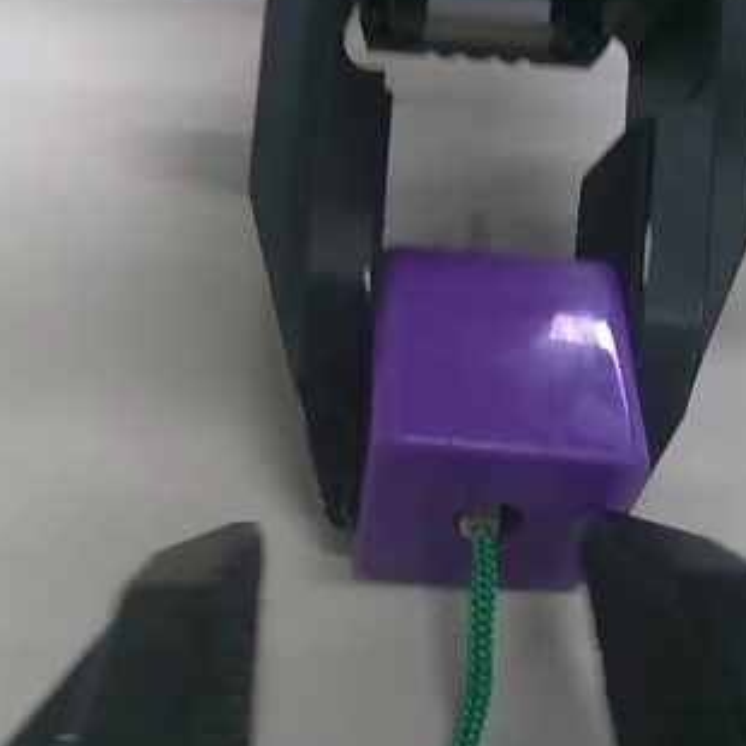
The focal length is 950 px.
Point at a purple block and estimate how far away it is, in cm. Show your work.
Position in the image: (506, 379)
Edge pixels: (371, 410), (644, 435)
Size in pixels = √((644 - 371)² + (435 - 410)²) = 274 px
True size ≈ 2.9 cm
Distance from the camera = focal length × true size / size in pixels = 950 × 2.9 / 274 = 10.1 cm
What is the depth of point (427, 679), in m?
0.104
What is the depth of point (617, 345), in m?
0.105
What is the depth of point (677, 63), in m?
0.115
